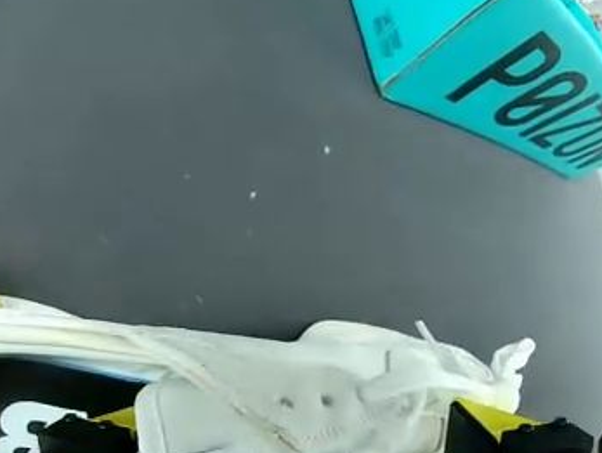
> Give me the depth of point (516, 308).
28.2 cm, roughly.
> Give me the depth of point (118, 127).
17.7 cm, roughly.
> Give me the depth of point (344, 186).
23.1 cm, roughly.
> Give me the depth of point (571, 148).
35.3 cm, roughly.
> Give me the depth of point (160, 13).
21.1 cm, roughly.
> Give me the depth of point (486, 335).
25.3 cm, roughly.
